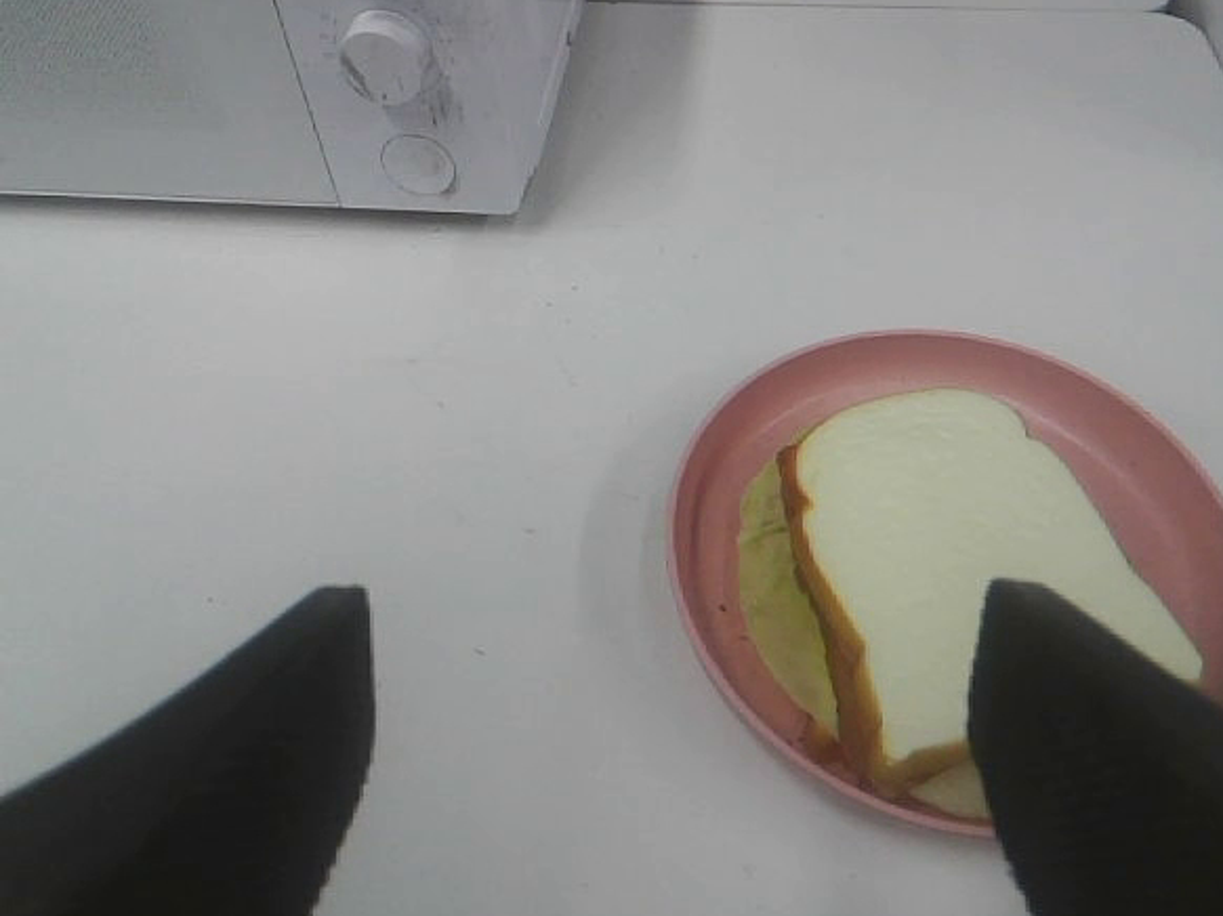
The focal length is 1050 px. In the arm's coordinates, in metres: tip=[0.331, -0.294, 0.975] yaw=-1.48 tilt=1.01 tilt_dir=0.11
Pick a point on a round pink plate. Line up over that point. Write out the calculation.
Round pink plate: pixel (723, 448)
Going straight down, the gripper lands: below the picture
Offset right in the picture ~ 0.023 m
Offset up in the picture ~ 0.187 m
Picture right, in the arm's axes = (cos(yaw), sin(yaw)) = (cos(-1.48), sin(-1.48)) = (0.091, -0.996)
Picture up, in the arm's axes = (-sin(yaw), cos(yaw)) = (0.996, 0.091)
Move = offset right * picture right + offset up * picture up = 0.023 * (0.091, -0.996) + 0.187 * (0.996, 0.091) = (0.188, -0.006) m
New position = tip + move = (0.331, -0.294) + (0.188, -0.006) = (0.519, -0.300) m
Length of the move = sqrt(0.188**2 + (-0.006)**2) = 0.188 m
Lined up already (within 0.02 m)? 0.188 >= 0.02, so no
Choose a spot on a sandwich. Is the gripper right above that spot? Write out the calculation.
Sandwich: pixel (955, 564)
Going straight down, the gripper lands: below the picture
Offset right in the picture ~ 0.096 m
Offset up in the picture ~ 0.115 m
Picture right, in the arm's axes = (cos(yaw), sin(yaw)) = (cos(-1.48), sin(-1.48)) = (0.091, -0.996)
Picture up, in the arm's axes = (-sin(yaw), cos(yaw)) = (0.996, 0.091)
Move = offset right * picture right + offset up * picture up = 0.096 * (0.091, -0.996) + 0.115 * (0.996, 0.091) = (0.123, -0.085) m
New position = tip + move = (0.331, -0.294) + (0.123, -0.085) = (0.454, -0.379) m
Length of the move = sqrt(0.123**2 + (-0.085)**2) = 0.150 m
Lined up (within 0.02 m)? 0.150 >= 0.02, so no
